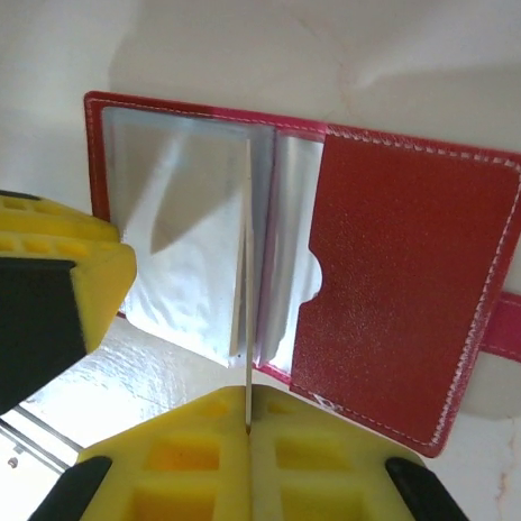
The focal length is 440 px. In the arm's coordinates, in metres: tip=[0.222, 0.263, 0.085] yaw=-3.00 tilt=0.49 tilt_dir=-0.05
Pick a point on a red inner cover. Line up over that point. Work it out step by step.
Red inner cover: pixel (413, 285)
Spot straight below the gripper: (341, 287)
Gap right in the image ≈ 0.022 m
Gap up in the image ≈ 0.007 m
Image right, in the arm's axes = (cos(yaw), sin(yaw)) = (cos(-3.00), sin(-3.00)) = (-0.990, -0.141)
Image up, in the arm's axes = (-sin(yaw), cos(yaw)) = (0.141, -0.990)
Move = gap right · image right + gap up · image up = 0.022 · (-0.990, -0.141) + 0.007 · (0.141, -0.990) = (-0.021, -0.010) m
Target = tip + move = (0.222, 0.263) + (-0.021, -0.010) = (0.201, 0.253) m
Distance to move = √((-0.021)² + (-0.010)²) = 0.023 m
Already lined up (within 0.02 m)? 0.023 ≥ 0.02, so no
